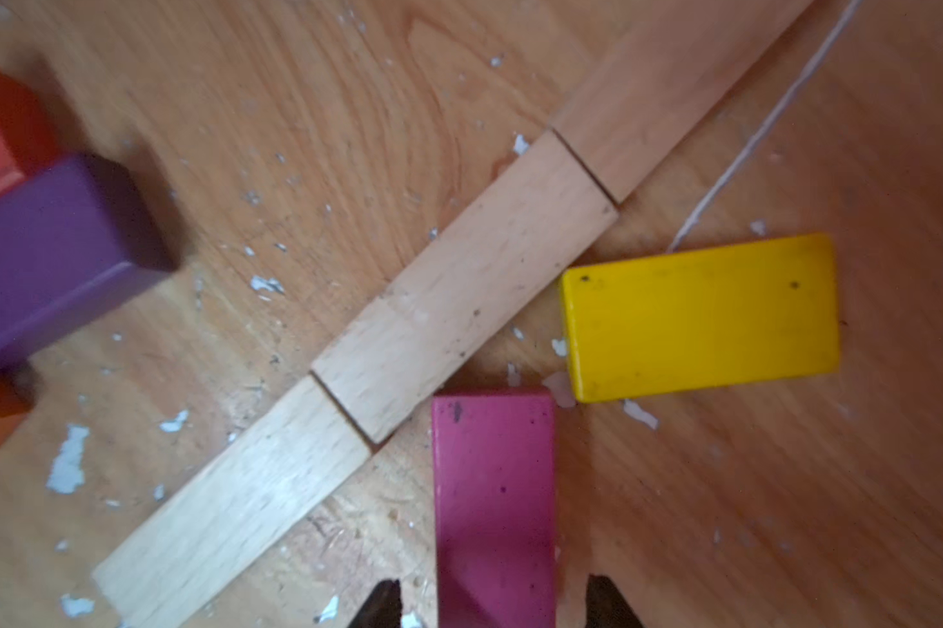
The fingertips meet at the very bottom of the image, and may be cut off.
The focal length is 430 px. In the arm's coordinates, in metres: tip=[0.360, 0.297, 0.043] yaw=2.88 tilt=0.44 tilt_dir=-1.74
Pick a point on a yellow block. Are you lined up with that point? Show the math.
Yellow block: at (700, 319)
Where the gripper would land: (499, 583)
Offset right in the image ≈ 0.045 m
Offset up in the image ≈ 0.059 m
Image right, in the arm's axes = (cos(yaw), sin(yaw)) = (cos(2.88), sin(2.88)) = (-0.966, 0.259)
Image up, in the arm's axes = (-sin(yaw), cos(yaw)) = (-0.259, -0.966)
Move = offset right * image right + offset up * image up = 0.045 * (-0.966, 0.259) + 0.059 * (-0.259, -0.966) = (-0.059, -0.045) m
Target = tip + move = (0.360, 0.297) + (-0.059, -0.045) = (0.301, 0.252) m
Distance to move = sqrt((-0.059)^2 + (-0.045)^2) = 0.074 m
Lined up (within 0.02 m)? 0.074 >= 0.02, so no
